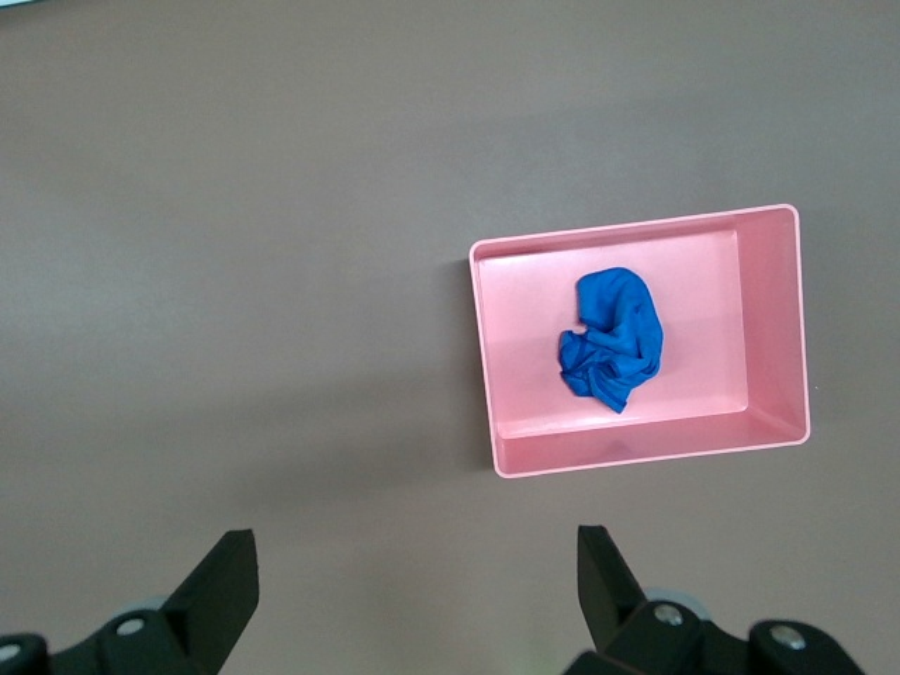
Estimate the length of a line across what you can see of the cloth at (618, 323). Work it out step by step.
Real size ≈ 14.7 cm
Edge pixels: (596, 397), (634, 273)
Apparent size = √((634 − 596)² + (397 − 273)²) = 130 px
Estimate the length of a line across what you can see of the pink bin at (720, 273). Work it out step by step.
Real size ≈ 33.8 cm
Edge pixels: (483, 360), (801, 323)
Apparent size = √((801 − 483)² + (360 − 323)²) = 320 px
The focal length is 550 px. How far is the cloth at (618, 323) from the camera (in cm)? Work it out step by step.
Distance from the camera = focal length × real size / apparent size = 550 × 14.7 / 130 = 62.2 cm
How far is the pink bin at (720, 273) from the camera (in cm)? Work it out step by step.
Distance from the camera = focal length × real size / apparent size = 550 × 33.8 / 320 = 58.1 cm
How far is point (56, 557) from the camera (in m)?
0.68
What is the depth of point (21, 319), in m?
0.65
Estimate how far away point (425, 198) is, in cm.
62.3
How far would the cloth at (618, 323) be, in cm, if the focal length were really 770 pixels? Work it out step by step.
Distance from the camera = focal length × real size / apparent size = 770 × 14.7 / 130 = 87.1 cm
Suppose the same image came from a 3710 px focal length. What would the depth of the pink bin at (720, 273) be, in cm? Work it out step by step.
Distance from the camera = focal length × real size / apparent size = 3710 × 33.8 / 320 = 391.9 cm
